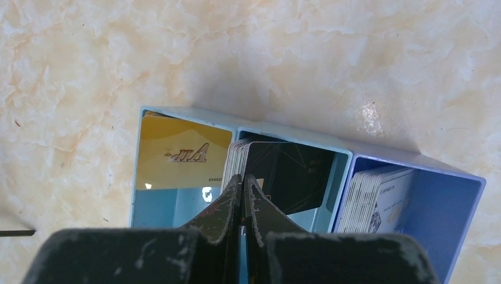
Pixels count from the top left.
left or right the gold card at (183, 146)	left
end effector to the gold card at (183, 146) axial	4.1 cm
